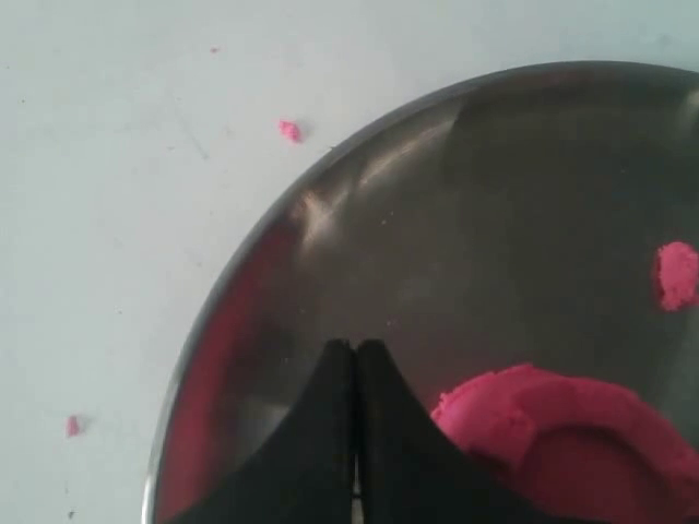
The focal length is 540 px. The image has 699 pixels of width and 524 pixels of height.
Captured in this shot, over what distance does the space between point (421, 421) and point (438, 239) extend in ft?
0.32

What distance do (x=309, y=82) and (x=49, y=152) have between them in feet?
0.30

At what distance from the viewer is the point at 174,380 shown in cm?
16.2

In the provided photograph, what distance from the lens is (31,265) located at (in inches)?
6.73

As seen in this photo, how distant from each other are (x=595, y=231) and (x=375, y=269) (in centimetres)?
7.3

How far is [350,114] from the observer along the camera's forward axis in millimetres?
189

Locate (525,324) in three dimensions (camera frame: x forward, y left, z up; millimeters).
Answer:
(167, -55, -27)

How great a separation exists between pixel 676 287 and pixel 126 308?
173 mm

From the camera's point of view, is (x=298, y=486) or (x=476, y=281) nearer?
(x=298, y=486)

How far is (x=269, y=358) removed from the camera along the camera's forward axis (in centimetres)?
16.1

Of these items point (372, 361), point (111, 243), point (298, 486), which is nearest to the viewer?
point (298, 486)

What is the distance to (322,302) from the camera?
0.17 metres

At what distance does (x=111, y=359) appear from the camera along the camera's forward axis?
16.4 centimetres

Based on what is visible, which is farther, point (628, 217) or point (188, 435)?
point (628, 217)

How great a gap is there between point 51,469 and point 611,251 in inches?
7.13

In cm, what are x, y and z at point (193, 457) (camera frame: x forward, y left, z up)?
(15.2, 4.3, -6.2)

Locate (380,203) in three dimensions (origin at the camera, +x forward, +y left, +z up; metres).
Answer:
(0.173, -0.011, 0.011)

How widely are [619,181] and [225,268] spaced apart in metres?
0.13

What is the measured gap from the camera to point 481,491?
0.07 meters

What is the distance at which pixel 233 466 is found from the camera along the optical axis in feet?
0.50

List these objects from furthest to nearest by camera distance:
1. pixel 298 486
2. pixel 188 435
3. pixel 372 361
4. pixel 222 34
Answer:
pixel 222 34
pixel 188 435
pixel 372 361
pixel 298 486

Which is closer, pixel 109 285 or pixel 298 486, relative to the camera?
pixel 298 486

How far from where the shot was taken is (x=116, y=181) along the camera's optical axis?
0.18m
